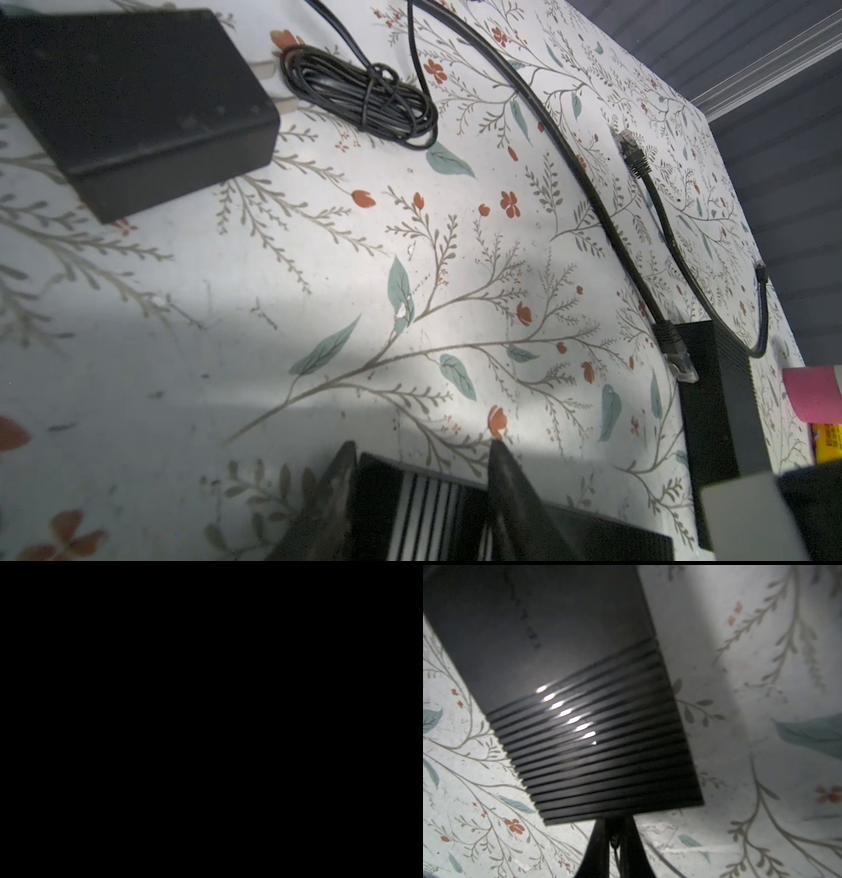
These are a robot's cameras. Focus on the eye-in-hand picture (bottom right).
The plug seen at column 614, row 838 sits 72 mm from the camera.
